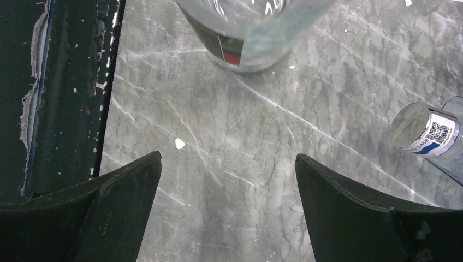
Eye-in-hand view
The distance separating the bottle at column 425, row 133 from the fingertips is 13 cm.
